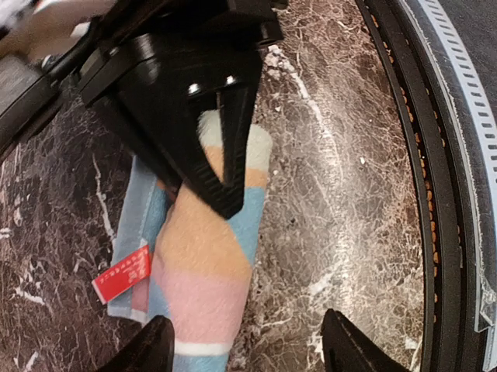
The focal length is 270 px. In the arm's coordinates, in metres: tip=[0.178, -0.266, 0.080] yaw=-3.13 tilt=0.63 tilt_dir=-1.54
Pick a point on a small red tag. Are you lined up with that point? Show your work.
Small red tag: at (132, 270)
Spot straight below the gripper: (249, 314)
Offset right in the picture ≈ -0.063 m
Offset up in the picture ≈ 0.018 m
Picture right, in the arm's axes = (cos(yaw), sin(yaw)) = (cos(-3.13), sin(-3.13)) = (-1.000, -0.012)
Picture up, in the arm's axes = (-sin(yaw), cos(yaw)) = (0.012, -1.000)
Move = offset right * picture right + offset up * picture up = -0.063 * (-1.000, -0.012) + 0.018 * (0.012, -1.000) = (0.063, -0.017) m
New position = tip + move = (0.178, -0.266) + (0.063, -0.017) = (0.241, -0.283) m
Length of the move = sqrt(0.063^2 + (-0.017)^2) = 0.065 m
Lined up (within 0.02 m)? 0.065 >= 0.02, so no
